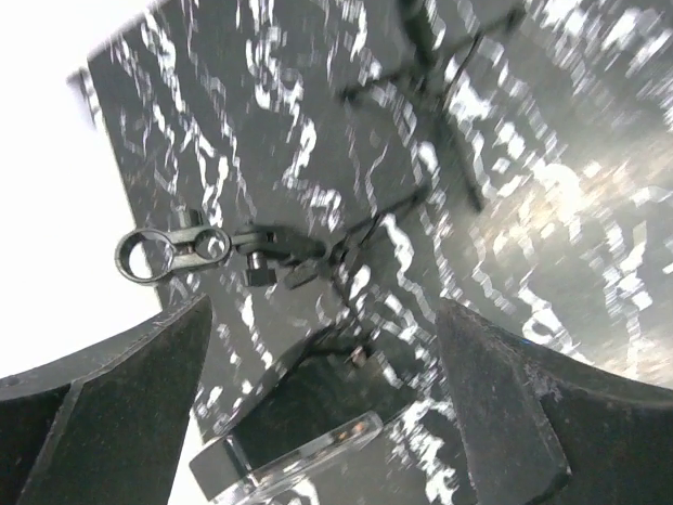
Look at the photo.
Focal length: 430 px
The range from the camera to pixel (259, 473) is 22.5 centimeters.
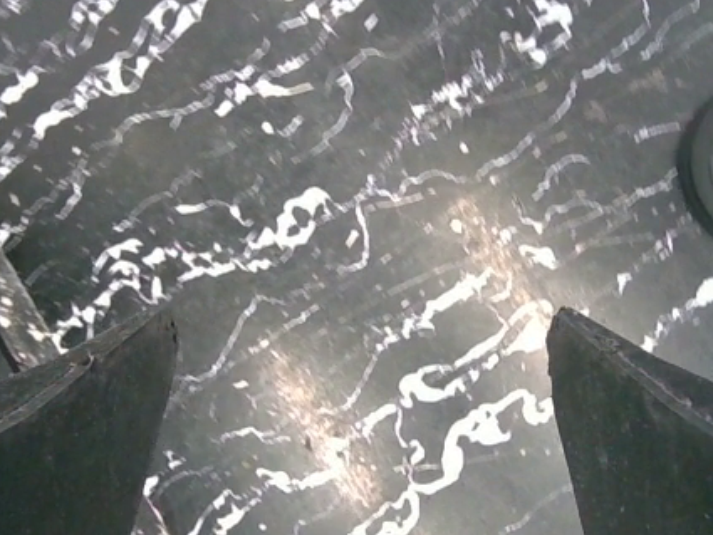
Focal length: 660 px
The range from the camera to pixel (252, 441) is 41.4 centimeters.
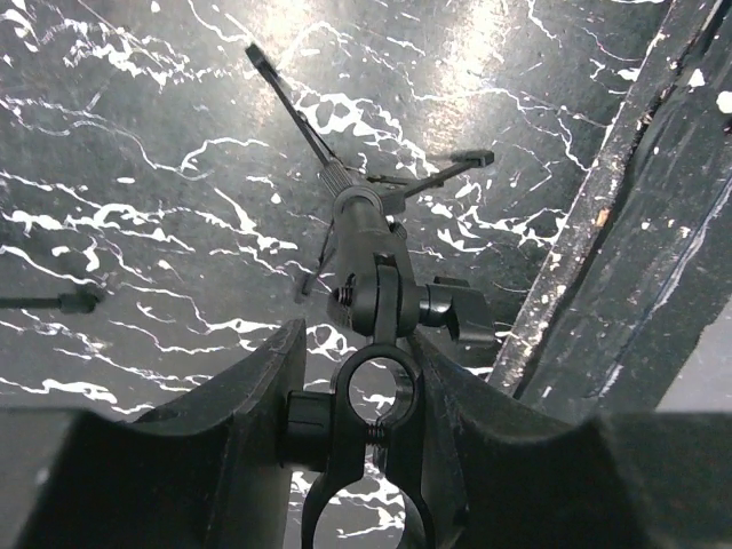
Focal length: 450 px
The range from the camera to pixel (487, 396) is 8.6 centimeters.
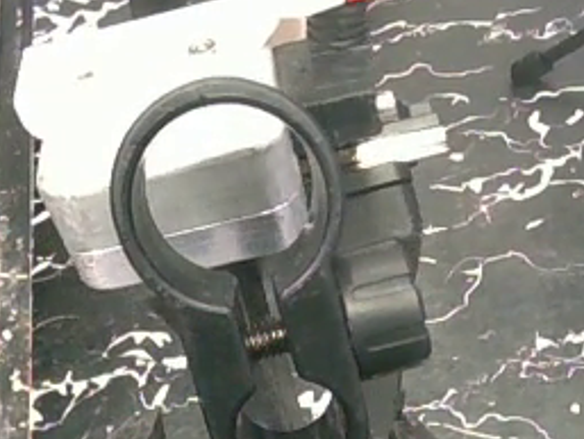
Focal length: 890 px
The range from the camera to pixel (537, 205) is 48.5 centimeters.
